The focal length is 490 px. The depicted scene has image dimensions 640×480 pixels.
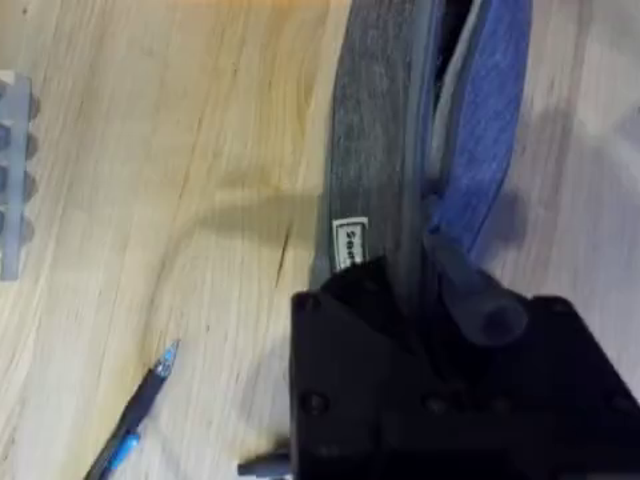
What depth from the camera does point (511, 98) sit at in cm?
20.2

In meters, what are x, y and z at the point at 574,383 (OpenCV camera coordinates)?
(0.065, 0.037, 0.130)

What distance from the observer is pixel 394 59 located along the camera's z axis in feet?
0.608

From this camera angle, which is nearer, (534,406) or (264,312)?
(534,406)

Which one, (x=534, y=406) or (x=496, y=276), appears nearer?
(x=534, y=406)

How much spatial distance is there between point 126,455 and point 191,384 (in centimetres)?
5.4

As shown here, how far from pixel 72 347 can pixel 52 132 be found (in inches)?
5.15

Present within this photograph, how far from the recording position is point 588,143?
0.852ft

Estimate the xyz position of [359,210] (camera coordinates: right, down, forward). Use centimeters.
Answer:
(1.5, -1.2, 19.5)

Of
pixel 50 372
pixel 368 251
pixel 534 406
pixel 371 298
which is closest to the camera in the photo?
pixel 534 406

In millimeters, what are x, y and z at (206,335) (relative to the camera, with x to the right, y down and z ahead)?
(-64, 53, 267)

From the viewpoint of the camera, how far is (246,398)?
262 millimetres

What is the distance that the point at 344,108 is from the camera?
0.209 metres

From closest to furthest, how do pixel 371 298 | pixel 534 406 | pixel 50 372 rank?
pixel 534 406, pixel 371 298, pixel 50 372

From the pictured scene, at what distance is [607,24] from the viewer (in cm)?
26.4

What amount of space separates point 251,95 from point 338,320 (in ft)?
0.566

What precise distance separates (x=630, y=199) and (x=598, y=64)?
71 millimetres

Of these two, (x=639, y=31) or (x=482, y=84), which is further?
(x=639, y=31)

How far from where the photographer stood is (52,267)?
0.279m

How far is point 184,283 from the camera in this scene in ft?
0.890

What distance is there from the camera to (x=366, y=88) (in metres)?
0.198

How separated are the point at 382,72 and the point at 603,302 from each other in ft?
0.534

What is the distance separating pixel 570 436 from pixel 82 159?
0.279 metres
